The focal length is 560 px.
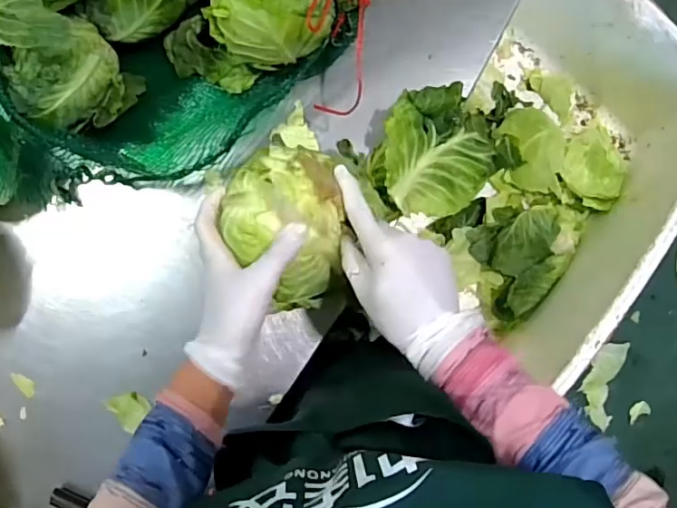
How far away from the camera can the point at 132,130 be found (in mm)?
596

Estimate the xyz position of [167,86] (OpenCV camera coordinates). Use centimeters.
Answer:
(-19.7, -19.5, 60.5)

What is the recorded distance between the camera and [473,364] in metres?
0.38

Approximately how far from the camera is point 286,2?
0.49m

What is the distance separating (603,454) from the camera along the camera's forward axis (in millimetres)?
344

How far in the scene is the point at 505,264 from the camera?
98.4 cm

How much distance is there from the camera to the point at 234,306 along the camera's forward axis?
41.8cm

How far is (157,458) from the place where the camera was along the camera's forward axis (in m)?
0.36

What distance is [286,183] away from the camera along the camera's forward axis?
16.40 inches

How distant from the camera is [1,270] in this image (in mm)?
590

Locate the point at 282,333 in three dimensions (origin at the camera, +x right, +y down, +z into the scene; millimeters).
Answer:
(-60, 85, 594)

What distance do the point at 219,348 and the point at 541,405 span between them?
0.24 m

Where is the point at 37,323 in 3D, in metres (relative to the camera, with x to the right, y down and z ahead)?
(-0.355, 0.089, 0.592)

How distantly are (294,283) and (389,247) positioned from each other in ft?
0.33

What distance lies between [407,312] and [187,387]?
17.1 centimetres
